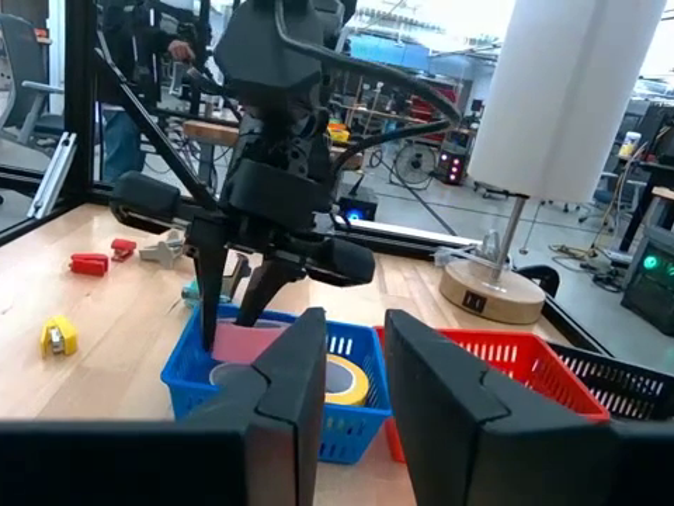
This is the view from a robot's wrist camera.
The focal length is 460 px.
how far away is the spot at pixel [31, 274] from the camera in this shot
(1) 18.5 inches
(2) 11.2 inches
(1)
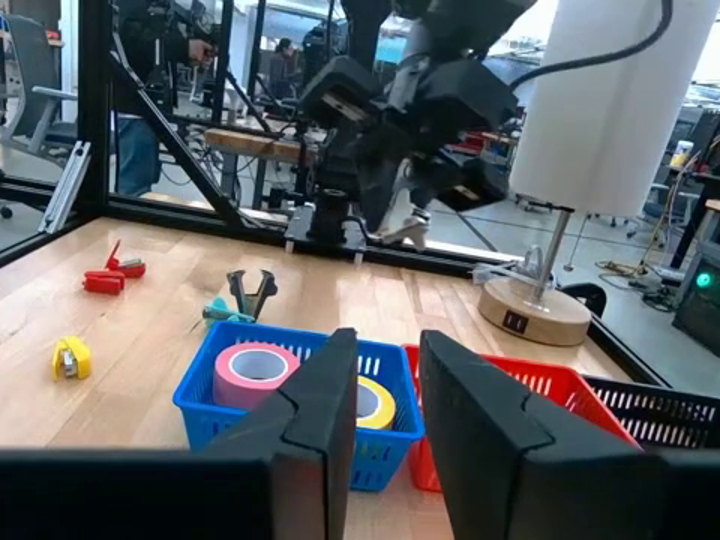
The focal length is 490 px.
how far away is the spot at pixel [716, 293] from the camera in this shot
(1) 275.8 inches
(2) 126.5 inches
(2)
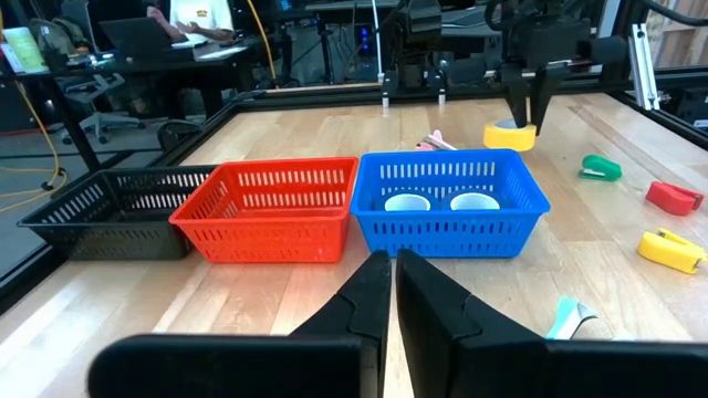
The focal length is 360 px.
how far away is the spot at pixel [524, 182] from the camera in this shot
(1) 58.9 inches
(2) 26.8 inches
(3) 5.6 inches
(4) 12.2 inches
(4)
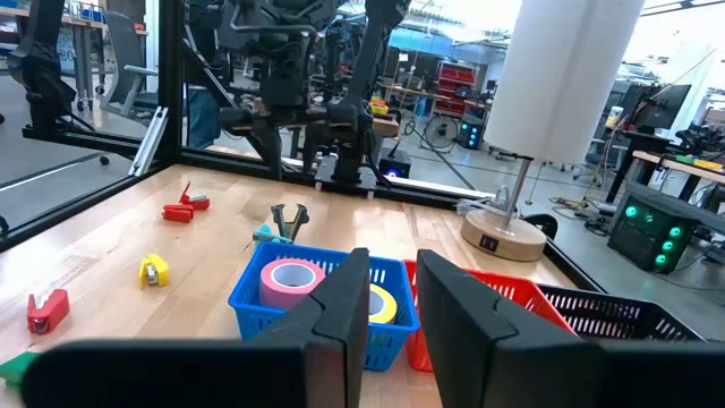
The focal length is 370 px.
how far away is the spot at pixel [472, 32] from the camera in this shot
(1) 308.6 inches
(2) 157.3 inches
(2)
